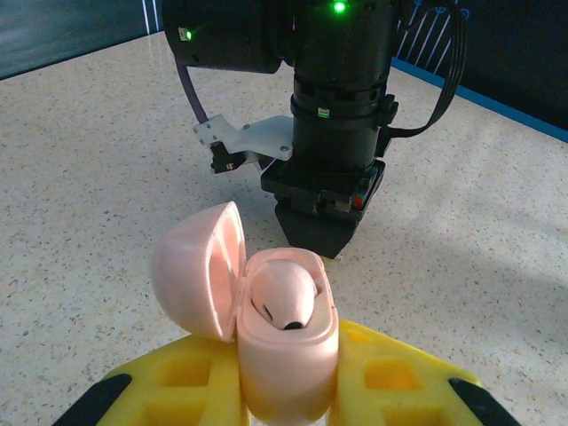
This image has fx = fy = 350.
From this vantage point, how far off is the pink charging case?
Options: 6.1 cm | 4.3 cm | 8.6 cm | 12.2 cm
6.1 cm
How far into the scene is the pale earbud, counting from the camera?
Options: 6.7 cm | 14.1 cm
6.7 cm
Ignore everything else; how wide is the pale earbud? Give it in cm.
1.3 cm.
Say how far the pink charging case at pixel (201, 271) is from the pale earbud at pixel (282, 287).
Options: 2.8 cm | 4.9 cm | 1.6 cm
1.6 cm
